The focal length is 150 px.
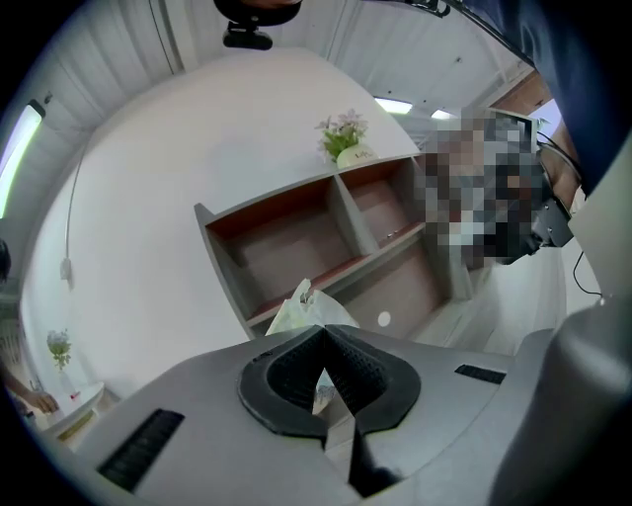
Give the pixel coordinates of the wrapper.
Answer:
(300,309)

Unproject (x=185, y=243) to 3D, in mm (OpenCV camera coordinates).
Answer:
(-388, -26, 348)

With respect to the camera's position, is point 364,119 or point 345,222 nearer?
point 345,222

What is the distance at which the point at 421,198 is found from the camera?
440 millimetres

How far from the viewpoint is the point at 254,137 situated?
1.437ft

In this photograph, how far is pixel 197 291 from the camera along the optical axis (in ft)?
1.115

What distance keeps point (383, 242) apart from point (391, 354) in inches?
15.48

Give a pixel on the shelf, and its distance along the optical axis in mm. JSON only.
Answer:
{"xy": [296, 246], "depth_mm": 415}

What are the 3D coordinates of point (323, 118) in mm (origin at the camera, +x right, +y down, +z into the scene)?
(20, -582, 516)

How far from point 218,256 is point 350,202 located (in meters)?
0.301

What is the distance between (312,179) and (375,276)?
0.336 m

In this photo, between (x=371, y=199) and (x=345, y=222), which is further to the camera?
(x=371, y=199)

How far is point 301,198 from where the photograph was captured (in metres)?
0.362

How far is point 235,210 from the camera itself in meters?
0.266

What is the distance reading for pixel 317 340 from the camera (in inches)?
3.75

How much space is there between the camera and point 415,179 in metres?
0.424

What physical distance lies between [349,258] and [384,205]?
0.806 ft

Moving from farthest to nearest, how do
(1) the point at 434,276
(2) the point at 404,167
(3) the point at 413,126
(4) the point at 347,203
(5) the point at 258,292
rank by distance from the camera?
1. (3) the point at 413,126
2. (1) the point at 434,276
3. (2) the point at 404,167
4. (5) the point at 258,292
5. (4) the point at 347,203

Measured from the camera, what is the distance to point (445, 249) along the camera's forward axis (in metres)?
0.429
